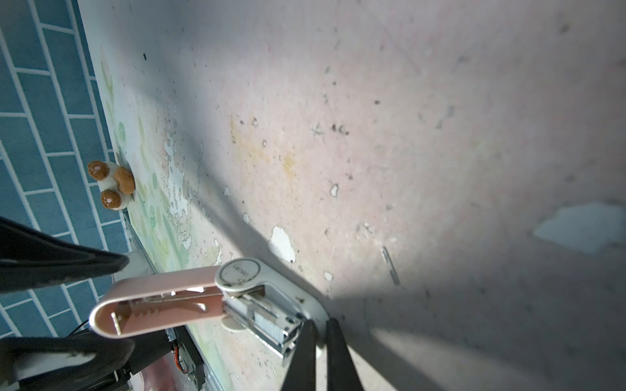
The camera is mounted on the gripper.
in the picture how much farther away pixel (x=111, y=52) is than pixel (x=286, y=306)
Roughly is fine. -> 15 cm
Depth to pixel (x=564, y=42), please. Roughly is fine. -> 4 cm
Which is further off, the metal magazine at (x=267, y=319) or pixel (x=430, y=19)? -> the metal magazine at (x=267, y=319)
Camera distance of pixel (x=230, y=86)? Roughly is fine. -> 11 cm
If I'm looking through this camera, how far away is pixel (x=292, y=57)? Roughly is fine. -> 8 cm
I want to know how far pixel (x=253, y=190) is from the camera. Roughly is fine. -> 12 cm
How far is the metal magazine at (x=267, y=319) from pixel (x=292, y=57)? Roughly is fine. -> 10 cm
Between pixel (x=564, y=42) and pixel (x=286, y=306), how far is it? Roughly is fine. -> 11 cm
